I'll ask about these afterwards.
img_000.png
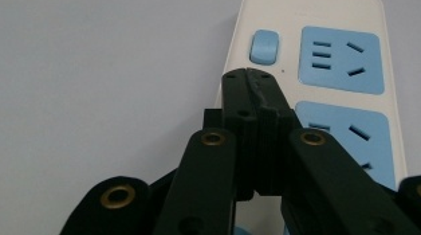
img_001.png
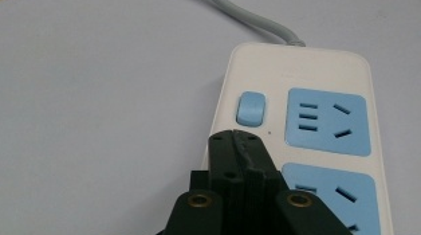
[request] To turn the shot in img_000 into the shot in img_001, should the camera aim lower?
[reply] no
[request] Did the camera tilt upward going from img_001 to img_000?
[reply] no
